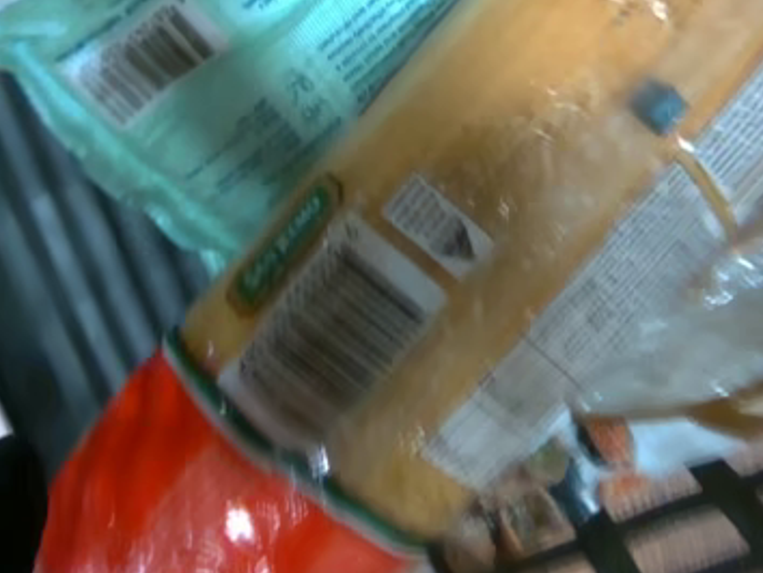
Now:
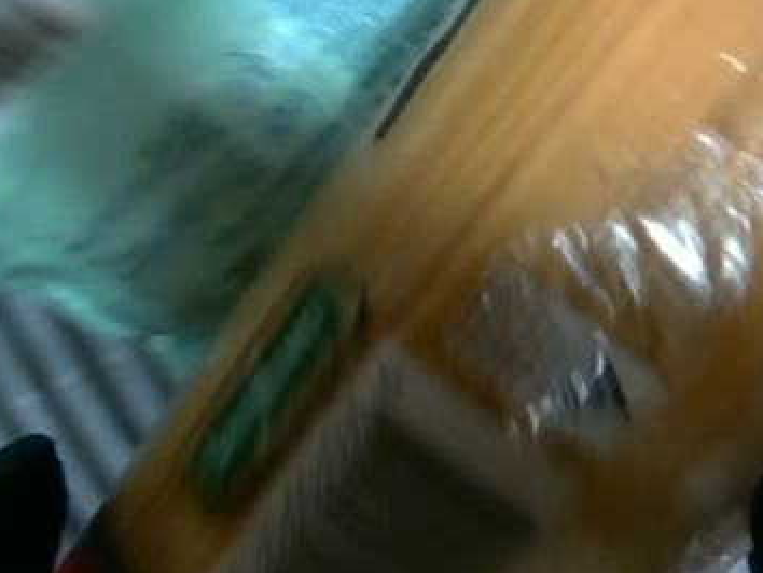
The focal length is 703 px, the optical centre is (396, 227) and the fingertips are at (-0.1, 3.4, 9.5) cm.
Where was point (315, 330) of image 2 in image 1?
[314, 210]
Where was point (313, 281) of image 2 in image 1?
[318, 185]
